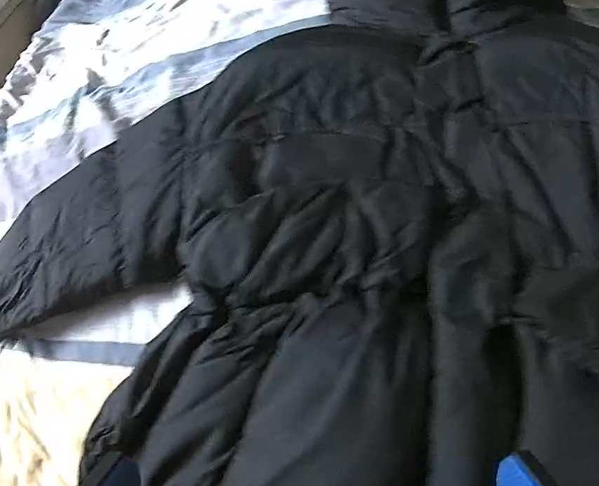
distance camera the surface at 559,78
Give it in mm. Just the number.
315

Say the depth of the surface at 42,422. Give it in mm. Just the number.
370

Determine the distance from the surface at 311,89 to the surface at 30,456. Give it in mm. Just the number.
483

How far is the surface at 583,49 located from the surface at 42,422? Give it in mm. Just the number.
657

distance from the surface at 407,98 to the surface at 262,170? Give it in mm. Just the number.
149

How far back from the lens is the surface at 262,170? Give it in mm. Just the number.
363

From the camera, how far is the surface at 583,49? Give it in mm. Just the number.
305

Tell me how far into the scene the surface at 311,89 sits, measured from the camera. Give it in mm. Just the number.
397

